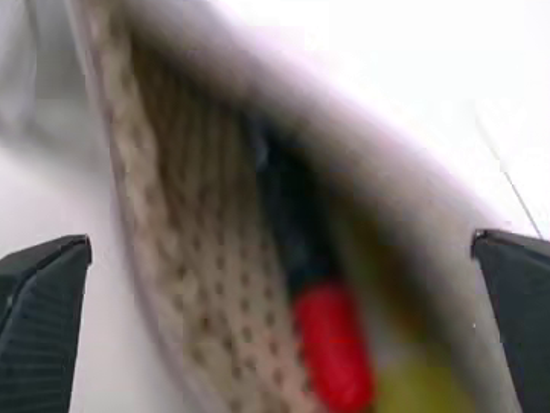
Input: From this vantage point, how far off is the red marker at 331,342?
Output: Roughly 194 mm.
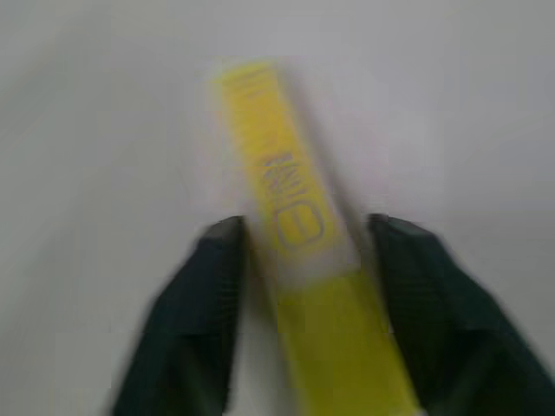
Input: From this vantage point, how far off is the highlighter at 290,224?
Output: Roughly 94 mm.
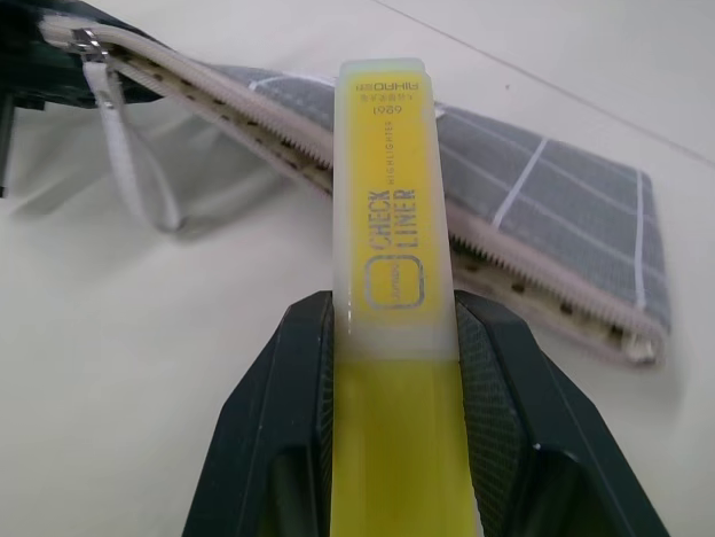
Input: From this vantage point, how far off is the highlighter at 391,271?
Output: Roughly 93 mm.
